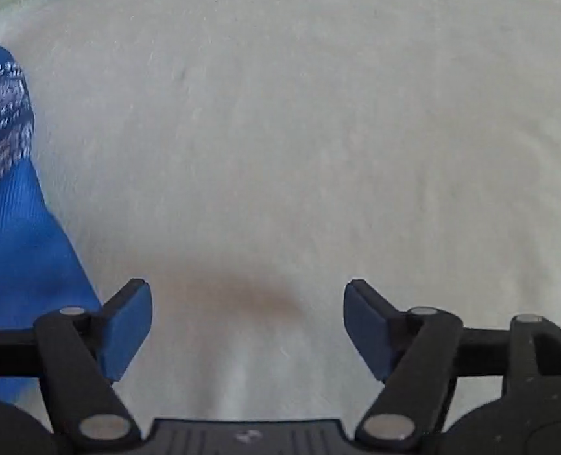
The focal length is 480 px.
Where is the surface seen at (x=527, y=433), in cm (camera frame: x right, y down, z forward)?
(3.4, 2.9, 5.5)

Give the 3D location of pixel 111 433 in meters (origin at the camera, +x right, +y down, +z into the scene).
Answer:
(-0.022, 0.028, 0.057)

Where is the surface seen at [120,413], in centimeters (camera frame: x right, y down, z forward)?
(-2.2, 2.7, 6.2)

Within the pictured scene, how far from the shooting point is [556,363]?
79 mm

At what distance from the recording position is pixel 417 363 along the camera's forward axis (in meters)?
0.078

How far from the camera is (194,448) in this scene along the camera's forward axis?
0.056 metres

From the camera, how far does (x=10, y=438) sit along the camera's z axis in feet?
0.168

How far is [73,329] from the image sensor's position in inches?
3.38

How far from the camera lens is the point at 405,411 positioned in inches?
2.56

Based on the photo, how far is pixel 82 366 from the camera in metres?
0.073

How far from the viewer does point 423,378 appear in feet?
0.241

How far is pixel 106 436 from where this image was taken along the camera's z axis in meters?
0.056
